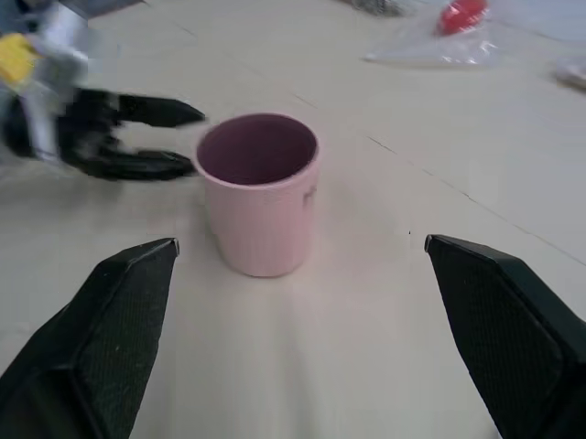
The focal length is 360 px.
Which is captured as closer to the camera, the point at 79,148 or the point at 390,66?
the point at 79,148

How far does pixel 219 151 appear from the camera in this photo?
235 mm

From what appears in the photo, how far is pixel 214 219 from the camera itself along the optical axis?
234mm

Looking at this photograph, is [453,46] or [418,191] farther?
[453,46]

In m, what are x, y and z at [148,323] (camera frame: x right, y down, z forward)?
(-0.031, 0.024, 0.081)

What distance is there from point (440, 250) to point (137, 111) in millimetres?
271

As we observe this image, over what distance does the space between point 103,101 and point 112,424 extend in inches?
9.90

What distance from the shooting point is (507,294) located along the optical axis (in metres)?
0.068

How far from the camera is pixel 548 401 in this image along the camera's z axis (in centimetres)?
5.9

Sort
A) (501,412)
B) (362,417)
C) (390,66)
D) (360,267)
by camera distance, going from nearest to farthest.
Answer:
(501,412), (362,417), (360,267), (390,66)

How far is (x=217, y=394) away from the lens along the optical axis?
0.217 meters

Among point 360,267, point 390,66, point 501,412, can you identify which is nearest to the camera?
point 501,412

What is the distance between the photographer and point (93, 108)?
25.1 cm

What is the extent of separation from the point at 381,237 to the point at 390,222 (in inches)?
0.74

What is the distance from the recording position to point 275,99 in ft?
1.455

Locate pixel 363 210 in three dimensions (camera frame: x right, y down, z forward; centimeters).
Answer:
(6.6, -0.6, 31.1)

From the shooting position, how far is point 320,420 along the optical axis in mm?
206

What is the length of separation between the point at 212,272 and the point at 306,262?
0.071 m

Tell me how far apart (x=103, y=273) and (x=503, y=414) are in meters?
0.083

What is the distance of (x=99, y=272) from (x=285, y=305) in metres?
0.192

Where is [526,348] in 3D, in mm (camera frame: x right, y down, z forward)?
(42, 23, 63)

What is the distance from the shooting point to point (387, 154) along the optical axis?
0.364 meters
